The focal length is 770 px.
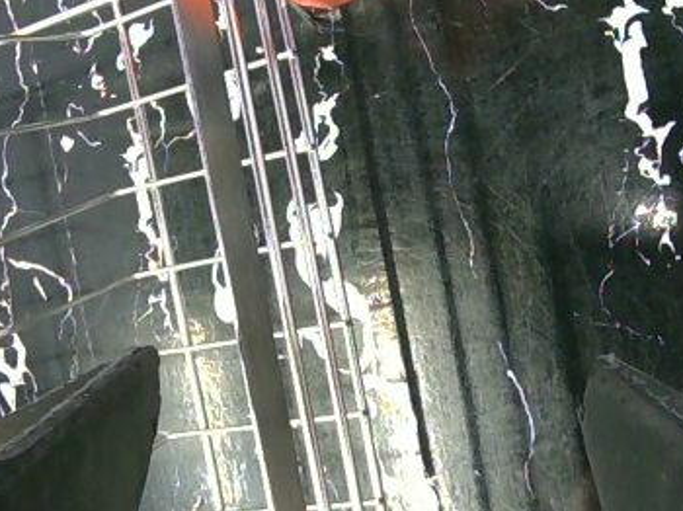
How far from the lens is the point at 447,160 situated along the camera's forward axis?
0.257 metres

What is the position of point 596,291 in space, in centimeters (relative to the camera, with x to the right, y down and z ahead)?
(8.1, 1.2, 24.0)

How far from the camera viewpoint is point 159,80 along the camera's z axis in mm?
304

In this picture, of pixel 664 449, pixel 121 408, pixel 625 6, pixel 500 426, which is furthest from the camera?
pixel 500 426

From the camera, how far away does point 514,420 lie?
0.834 ft

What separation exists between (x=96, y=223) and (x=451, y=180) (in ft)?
0.507

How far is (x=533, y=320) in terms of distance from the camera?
249 mm

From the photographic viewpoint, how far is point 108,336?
325 mm

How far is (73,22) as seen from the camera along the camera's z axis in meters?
0.321

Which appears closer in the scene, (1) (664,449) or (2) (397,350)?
(1) (664,449)

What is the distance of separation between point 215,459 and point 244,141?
0.414 feet

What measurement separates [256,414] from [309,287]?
123 mm

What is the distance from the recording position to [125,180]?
31.5 cm

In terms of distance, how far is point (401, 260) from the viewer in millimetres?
267

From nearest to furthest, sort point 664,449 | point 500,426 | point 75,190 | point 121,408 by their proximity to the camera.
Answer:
point 664,449
point 121,408
point 500,426
point 75,190

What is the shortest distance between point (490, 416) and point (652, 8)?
5.49 inches

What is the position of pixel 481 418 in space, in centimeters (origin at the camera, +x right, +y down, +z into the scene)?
(4.8, 5.6, 25.9)

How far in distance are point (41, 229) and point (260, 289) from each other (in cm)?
20.2

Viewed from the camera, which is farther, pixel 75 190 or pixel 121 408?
pixel 75 190

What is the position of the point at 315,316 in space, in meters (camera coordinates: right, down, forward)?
(-0.009, 0.023, 0.283)

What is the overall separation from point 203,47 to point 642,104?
136 mm

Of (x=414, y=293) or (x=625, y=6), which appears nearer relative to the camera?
(x=625, y=6)

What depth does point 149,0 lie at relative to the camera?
30.4cm
